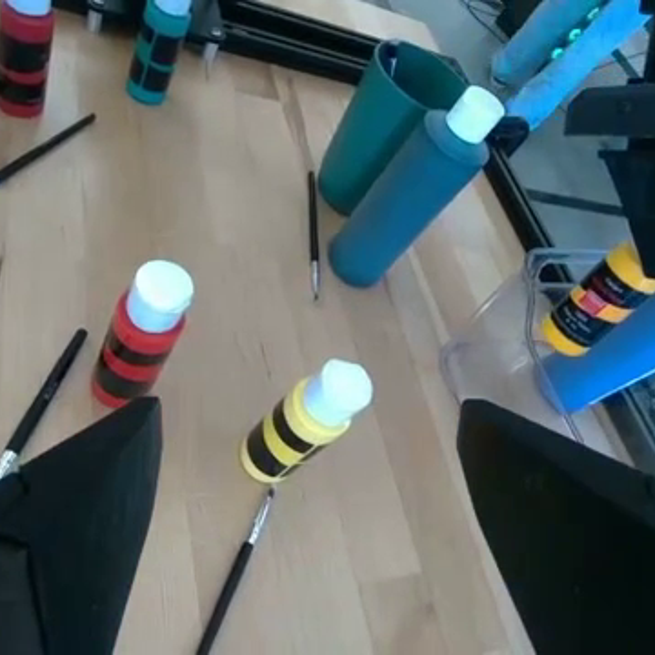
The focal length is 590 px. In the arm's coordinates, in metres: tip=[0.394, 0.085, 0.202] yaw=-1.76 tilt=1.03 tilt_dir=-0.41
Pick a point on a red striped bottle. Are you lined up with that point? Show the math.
Red striped bottle: pixel (148, 321)
Going straight down, the gripper lands at: (117, 620)
Gap right in the picture ~ -0.017 m (measured in the arm's xy plane; from this camera angle, the point appears right of the landing spot)
Gap up in the picture ~ 0.110 m
Picture right, in the arm's axes = (cos(yaw), sin(yaw)) = (cos(-1.76), sin(-1.76)) = (-0.188, -0.982)
Picture up, in the arm's axes = (-sin(yaw), cos(yaw)) = (0.982, -0.188)
Move = gap right * picture right + gap up * picture up = -0.017 * (-0.188, -0.982) + 0.110 * (0.982, -0.188) = (0.111, -0.004) m
Goal = tip + move = (0.394, 0.085) + (0.111, -0.004) = (0.505, 0.081) m
Distance to move = sqrt(0.111**2 + (-0.004)**2) = 0.111 m
Lined up (within 0.02 m)? 0.111 >= 0.02, so no
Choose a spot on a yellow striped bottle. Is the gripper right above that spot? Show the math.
Yellow striped bottle: pixel (306, 424)
Going straight down, the gripper lands at: (117, 620)
Gap right in the picture ~ 0.068 m
Gap up in the picture ~ 0.081 m
Picture right, in the arm's axes = (cos(yaw), sin(yaw)) = (cos(-1.76), sin(-1.76)) = (-0.188, -0.982)
Picture up, in the arm's axes = (-sin(yaw), cos(yaw)) = (0.982, -0.188)
Move = gap right * picture right + gap up * picture up = 0.068 * (-0.188, -0.982) + 0.081 * (0.982, -0.188) = (0.067, -0.082) m
Goal = tip + move = (0.394, 0.085) + (0.067, -0.082) = (0.461, 0.003) m
Distance to move = sqrt(0.067**2 + (-0.082)**2) = 0.106 m
Lined up (within 0.02 m)? 0.106 >= 0.02, so no
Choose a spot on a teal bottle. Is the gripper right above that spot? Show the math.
Teal bottle: pixel (439, 161)
Going straight down, the gripper lands at: (117, 620)
Gap right in the picture ~ 0.140 m
Gap up in the picture ~ 0.247 m
Picture right, in the arm's axes = (cos(yaw), sin(yaw)) = (cos(-1.76), sin(-1.76)) = (-0.188, -0.982)
Picture up, in the arm's axes = (-sin(yaw), cos(yaw)) = (0.982, -0.188)
Move = gap right * picture right + gap up * picture up = 0.140 * (-0.188, -0.982) + 0.247 * (0.982, -0.188) = (0.216, -0.184) m
Goal = tip + move = (0.394, 0.085) + (0.216, -0.184) = (0.610, -0.099) m
Distance to move = sqrt(0.216**2 + (-0.184)**2) = 0.284 m
Lined up (within 0.02 m)? 0.284 >= 0.02, so no
